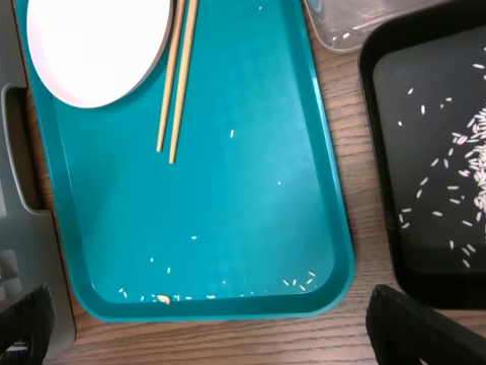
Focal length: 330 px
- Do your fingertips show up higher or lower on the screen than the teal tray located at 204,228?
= lower
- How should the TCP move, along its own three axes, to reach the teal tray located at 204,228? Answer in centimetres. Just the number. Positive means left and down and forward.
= [0.6, 10.0, 19.4]
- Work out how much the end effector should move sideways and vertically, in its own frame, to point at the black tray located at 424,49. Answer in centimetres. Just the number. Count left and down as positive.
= [-15.2, -6.0]
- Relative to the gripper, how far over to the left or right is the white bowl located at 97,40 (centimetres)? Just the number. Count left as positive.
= 12.0
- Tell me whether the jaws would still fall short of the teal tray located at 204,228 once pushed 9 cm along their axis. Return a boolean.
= true
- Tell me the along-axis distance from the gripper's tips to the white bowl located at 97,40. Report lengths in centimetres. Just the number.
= 30.5
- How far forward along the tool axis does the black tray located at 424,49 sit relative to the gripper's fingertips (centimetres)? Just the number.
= 17.8
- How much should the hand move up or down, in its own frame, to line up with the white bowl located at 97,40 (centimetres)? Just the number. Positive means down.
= -6.3
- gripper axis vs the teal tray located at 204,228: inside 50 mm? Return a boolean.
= false
